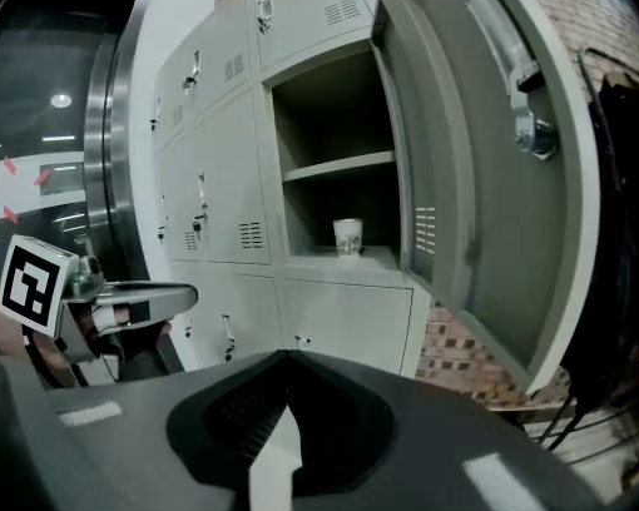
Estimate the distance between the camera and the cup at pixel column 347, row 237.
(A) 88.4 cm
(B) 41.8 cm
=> B
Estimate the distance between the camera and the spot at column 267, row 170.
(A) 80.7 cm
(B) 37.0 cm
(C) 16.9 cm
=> B
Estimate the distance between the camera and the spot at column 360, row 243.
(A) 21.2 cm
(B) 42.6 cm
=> B
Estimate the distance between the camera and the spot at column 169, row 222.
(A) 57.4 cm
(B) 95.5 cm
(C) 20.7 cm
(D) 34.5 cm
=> A
